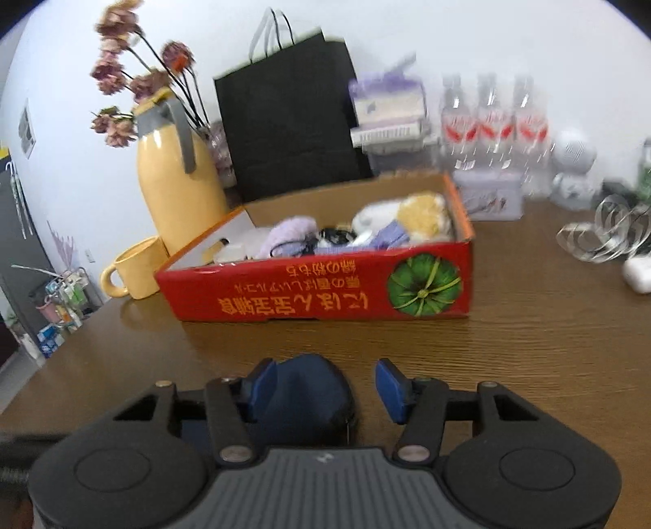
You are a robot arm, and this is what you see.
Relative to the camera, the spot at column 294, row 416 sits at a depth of 16.5 centimeters.
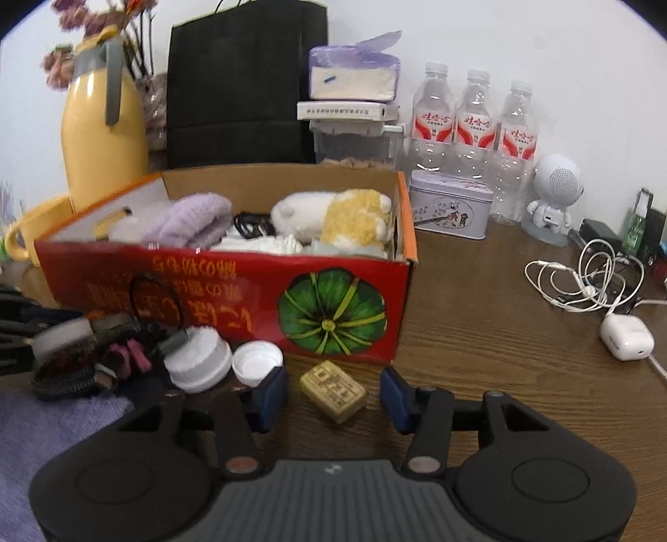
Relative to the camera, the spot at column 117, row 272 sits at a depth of 17.4 centimeters.
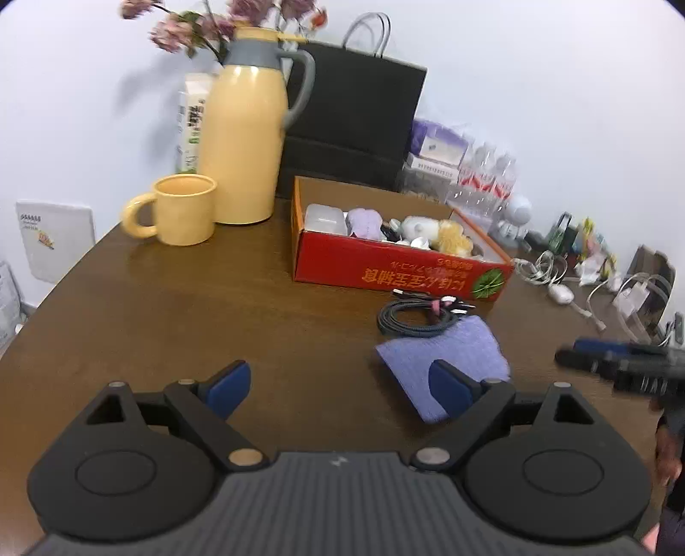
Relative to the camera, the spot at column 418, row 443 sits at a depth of 24.7 centimeters.
